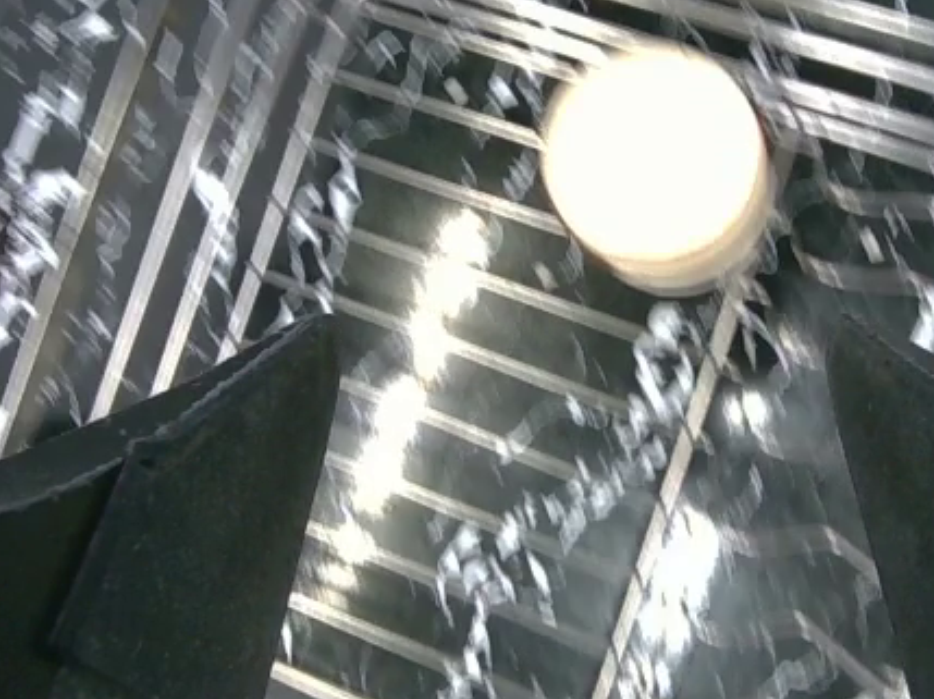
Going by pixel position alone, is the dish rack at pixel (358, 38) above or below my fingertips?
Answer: above
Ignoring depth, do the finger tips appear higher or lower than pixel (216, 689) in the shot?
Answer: higher
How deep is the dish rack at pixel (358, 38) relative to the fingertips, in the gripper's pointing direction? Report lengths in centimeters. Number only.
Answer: 23.2
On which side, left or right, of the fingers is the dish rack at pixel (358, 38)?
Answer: left
